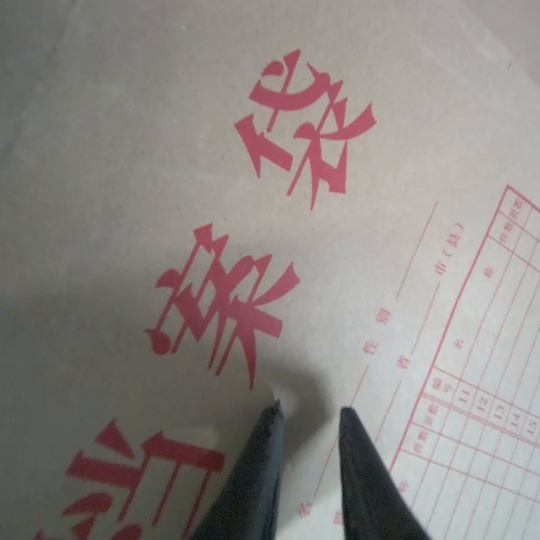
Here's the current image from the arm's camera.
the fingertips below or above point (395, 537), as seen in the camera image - above
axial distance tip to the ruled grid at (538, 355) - 0.035 metres
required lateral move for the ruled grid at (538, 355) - right
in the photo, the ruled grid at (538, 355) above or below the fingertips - above
